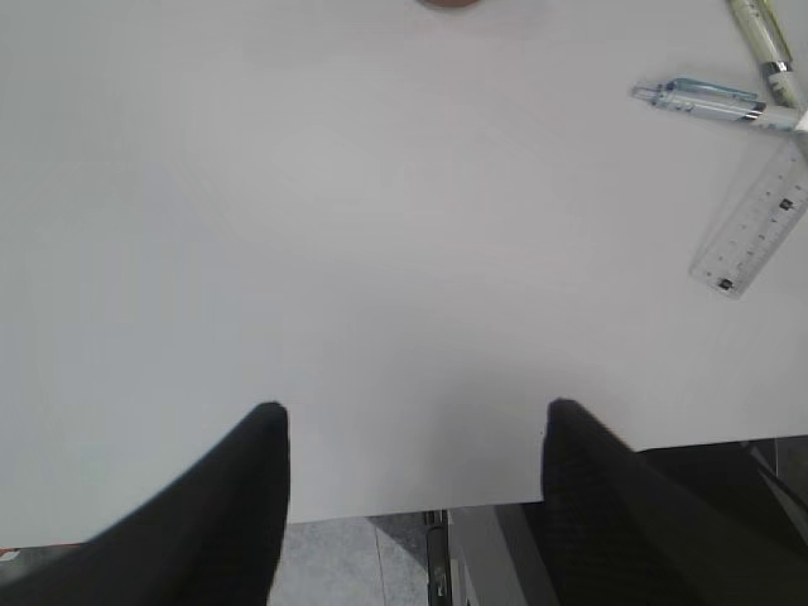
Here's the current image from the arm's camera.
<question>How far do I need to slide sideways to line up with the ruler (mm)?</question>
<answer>That's 190 millimetres to the right.</answer>
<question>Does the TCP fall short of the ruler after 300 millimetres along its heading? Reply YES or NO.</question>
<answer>NO</answer>
